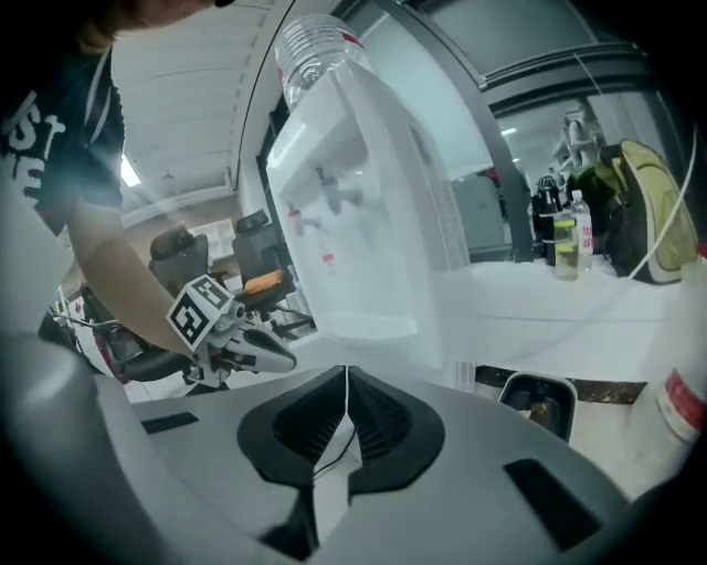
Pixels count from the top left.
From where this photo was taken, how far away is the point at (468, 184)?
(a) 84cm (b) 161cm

a

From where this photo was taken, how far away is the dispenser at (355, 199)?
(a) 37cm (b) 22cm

b

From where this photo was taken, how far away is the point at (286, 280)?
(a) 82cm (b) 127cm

b

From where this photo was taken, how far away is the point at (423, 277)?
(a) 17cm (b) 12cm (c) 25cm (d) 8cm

a

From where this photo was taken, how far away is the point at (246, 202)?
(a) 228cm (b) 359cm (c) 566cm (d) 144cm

a

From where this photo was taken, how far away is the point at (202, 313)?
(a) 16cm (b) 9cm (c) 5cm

a

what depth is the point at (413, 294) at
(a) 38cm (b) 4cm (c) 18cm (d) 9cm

c

